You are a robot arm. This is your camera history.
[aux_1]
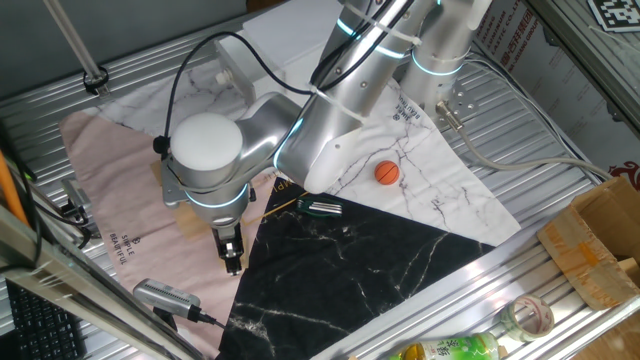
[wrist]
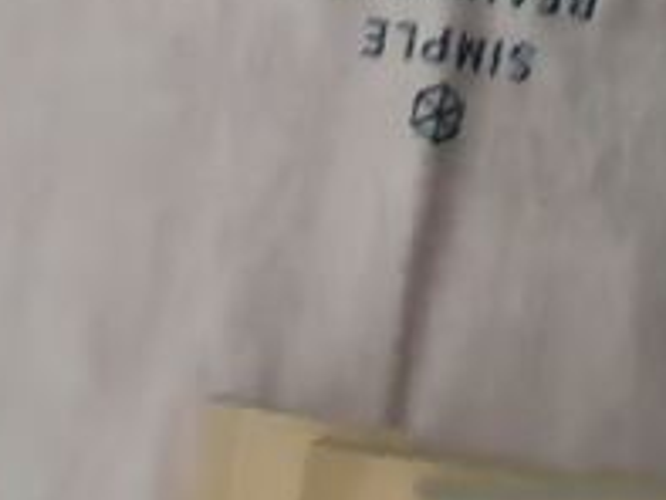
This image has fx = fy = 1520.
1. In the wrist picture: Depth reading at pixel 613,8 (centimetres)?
Roughly 46.6 cm from the viewpoint.
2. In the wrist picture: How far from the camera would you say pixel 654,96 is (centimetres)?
Somewhere near 46.7 cm.
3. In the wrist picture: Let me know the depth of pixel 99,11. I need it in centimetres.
Its depth is about 46.1 cm.
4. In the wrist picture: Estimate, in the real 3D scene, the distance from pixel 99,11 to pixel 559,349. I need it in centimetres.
They're about 17.1 cm apart.
